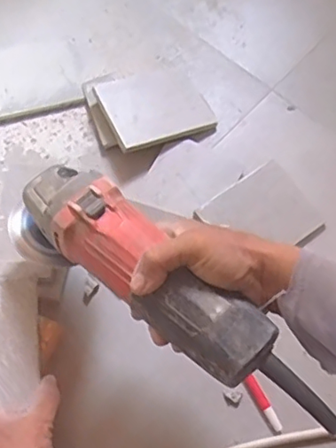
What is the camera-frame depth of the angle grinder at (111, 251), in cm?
45.4
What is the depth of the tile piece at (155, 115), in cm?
67.1
